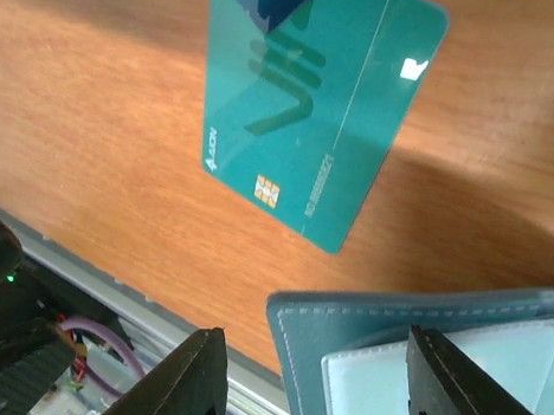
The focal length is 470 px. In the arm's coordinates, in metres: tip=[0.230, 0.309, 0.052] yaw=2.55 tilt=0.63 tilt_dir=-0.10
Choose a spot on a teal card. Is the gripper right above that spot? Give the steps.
Teal card: at (308, 99)
Spot straight below the gripper: (337, 323)
Gap right in the picture ≈ -0.029 m
Gap up in the picture ≈ 0.030 m
Picture right, in the arm's axes = (cos(yaw), sin(yaw)) = (cos(2.55), sin(2.55)) = (-0.830, 0.558)
Picture up, in the arm's axes = (-sin(yaw), cos(yaw)) = (-0.558, -0.830)
Move = gap right × picture right + gap up × picture up = -0.029 × (-0.830, 0.558) + 0.030 × (-0.558, -0.830) = (0.007, -0.041) m
Target = tip + move = (0.230, 0.309) + (0.007, -0.041) = (0.237, 0.268) m
Length of the move = √(0.007² + (-0.041)²) = 0.042 m
Lined up (within 0.02 m)? 0.042 ≥ 0.02, so no
